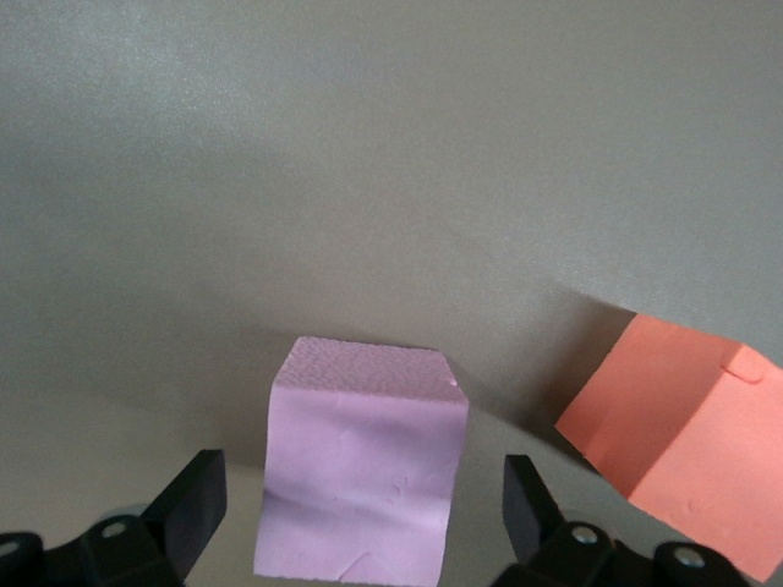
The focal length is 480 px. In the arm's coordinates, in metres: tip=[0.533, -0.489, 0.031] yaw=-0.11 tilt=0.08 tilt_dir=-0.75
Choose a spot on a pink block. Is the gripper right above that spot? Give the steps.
Pink block: at (361, 470)
Going straight down, the gripper lands at: (365, 478)
Error right in the image ≈ -0.001 m
Error up in the image ≈ 0.014 m
Image right, in the arm's axes = (cos(yaw), sin(yaw)) = (cos(-0.11), sin(-0.11)) = (0.994, -0.110)
Image up, in the arm's axes = (-sin(yaw), cos(yaw)) = (0.110, 0.994)
Move = error right * image right + error up * image up = -0.001 * (0.994, -0.110) + 0.014 * (0.110, 0.994) = (0.001, 0.014) m
New position = tip + move = (0.533, -0.489) + (0.001, 0.014) = (0.534, -0.475) m
Distance to move = sqrt(0.001^2 + 0.014^2) = 0.014 m
Lined up (within 0.02 m)? 0.014 < 0.02, so yes
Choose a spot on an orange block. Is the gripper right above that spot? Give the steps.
Orange block: at (685, 428)
Going straight down, the gripper lands at: (365, 478)
Error right in the image ≈ 0.101 m
Error up in the image ≈ 0.022 m
Image right, in the arm's axes = (cos(yaw), sin(yaw)) = (cos(-0.11), sin(-0.11)) = (0.994, -0.110)
Image up, in the arm's axes = (-sin(yaw), cos(yaw)) = (0.110, 0.994)
Move = error right * image right + error up * image up = 0.101 * (0.994, -0.110) + 0.022 * (0.110, 0.994) = (0.103, 0.011) m
New position = tip + move = (0.533, -0.489) + (0.103, 0.011) = (0.636, -0.478) m
Distance to move = sqrt(0.103^2 + 0.011^2) = 0.104 m
Lined up (within 0.02 m)? 0.104 >= 0.02, so no
